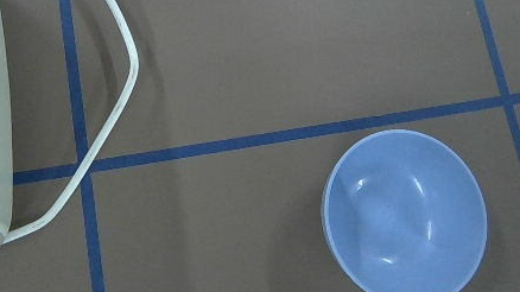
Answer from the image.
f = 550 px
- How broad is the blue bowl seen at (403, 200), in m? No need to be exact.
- 0.14 m
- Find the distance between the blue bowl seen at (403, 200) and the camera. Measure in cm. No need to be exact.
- 49 cm
